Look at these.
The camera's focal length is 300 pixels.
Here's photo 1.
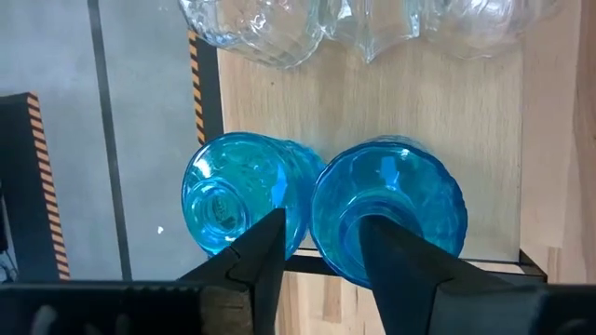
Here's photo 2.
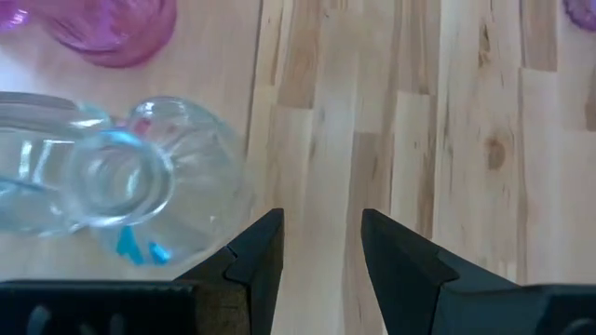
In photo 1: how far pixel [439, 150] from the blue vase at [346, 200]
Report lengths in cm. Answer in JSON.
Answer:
{"value_cm": 10.3}
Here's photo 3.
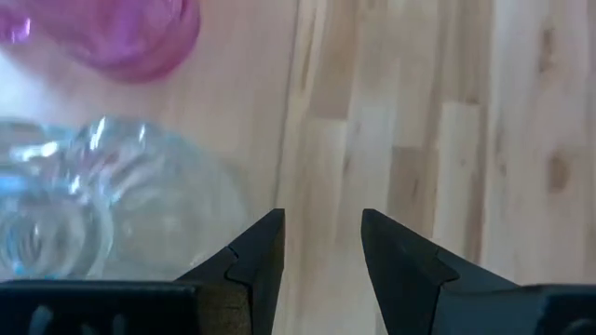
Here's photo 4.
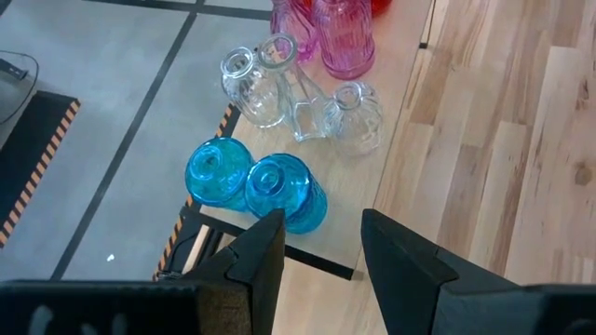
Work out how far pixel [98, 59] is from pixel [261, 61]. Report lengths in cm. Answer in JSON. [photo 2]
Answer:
{"value_cm": 18.6}
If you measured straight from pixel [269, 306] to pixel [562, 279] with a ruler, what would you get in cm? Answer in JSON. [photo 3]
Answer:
{"value_cm": 31.0}
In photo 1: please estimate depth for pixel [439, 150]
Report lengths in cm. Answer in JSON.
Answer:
{"value_cm": 18.4}
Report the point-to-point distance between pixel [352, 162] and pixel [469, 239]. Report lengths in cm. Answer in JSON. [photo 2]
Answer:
{"value_cm": 14.3}
